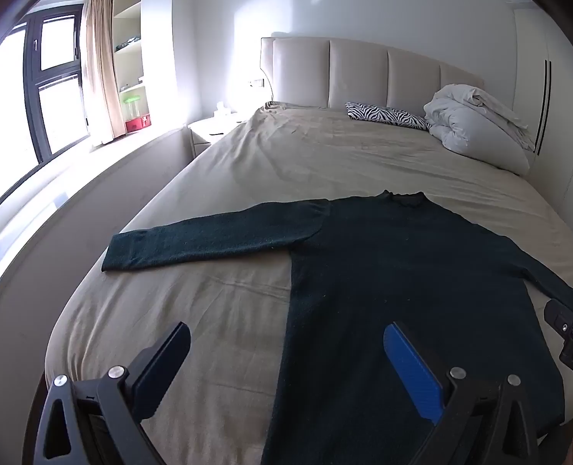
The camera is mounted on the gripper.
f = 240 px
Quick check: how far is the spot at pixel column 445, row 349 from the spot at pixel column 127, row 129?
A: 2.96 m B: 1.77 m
A
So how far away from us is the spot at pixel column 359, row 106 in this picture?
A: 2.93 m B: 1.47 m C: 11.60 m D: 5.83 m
B
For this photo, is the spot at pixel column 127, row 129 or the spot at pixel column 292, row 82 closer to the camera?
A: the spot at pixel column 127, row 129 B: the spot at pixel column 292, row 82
B
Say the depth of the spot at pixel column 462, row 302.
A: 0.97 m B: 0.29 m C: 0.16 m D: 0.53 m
B
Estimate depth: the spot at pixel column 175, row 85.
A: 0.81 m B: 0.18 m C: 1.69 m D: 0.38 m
C
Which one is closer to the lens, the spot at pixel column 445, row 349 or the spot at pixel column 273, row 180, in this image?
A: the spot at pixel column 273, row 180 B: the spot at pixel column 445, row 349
B
